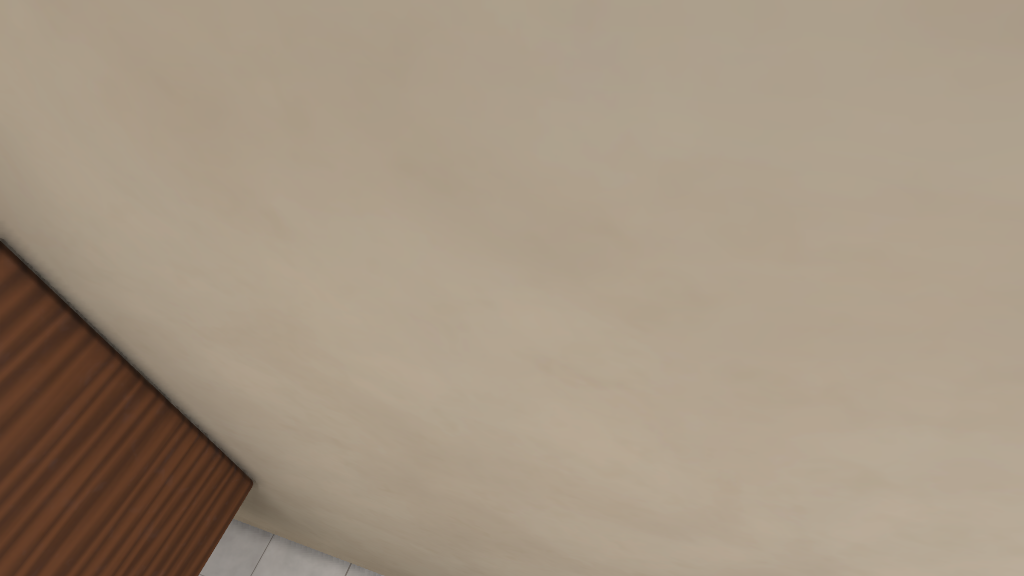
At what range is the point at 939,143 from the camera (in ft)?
0.891

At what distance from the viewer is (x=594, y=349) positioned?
499mm

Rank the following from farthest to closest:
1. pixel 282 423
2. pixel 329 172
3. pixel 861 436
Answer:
1. pixel 282 423
2. pixel 861 436
3. pixel 329 172

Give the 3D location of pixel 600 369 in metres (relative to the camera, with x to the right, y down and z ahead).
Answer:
(0.080, 0.074, 0.521)

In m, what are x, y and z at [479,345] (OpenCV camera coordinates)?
(-0.032, 0.056, 0.558)

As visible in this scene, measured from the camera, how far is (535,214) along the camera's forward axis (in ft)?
1.296

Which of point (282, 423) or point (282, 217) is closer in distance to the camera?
point (282, 217)

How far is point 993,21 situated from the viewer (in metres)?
0.229

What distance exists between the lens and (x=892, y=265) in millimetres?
333

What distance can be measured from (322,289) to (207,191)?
0.135m

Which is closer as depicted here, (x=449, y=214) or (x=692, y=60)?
(x=692, y=60)

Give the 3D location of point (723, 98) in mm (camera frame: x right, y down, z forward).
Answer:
(106, -95, 289)

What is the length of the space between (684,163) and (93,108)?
0.464m

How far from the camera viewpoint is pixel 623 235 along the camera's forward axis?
1.258ft

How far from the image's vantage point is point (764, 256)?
1.176 feet

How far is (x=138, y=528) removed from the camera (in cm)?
109.4

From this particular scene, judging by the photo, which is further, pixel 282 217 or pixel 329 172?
pixel 282 217

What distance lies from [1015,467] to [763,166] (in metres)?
0.346

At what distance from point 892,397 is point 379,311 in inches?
17.38

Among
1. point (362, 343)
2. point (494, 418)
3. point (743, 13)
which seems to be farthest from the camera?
point (494, 418)

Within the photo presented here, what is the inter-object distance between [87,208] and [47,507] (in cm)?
58.9

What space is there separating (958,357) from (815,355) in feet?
0.269

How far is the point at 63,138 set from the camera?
513 millimetres
